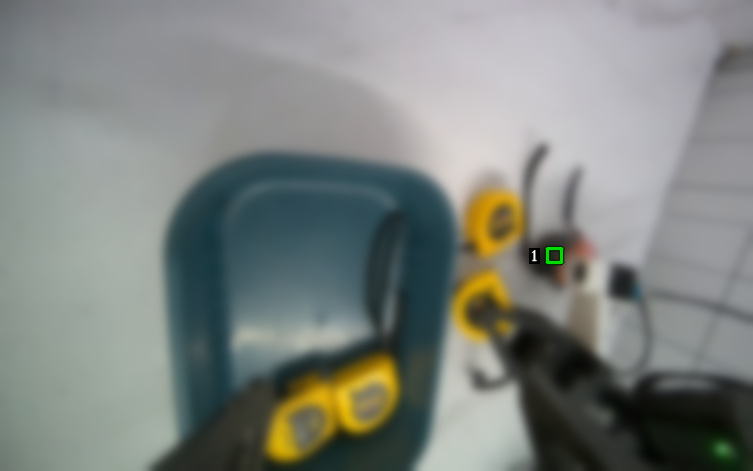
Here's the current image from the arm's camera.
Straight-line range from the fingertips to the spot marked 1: 0.29 m.
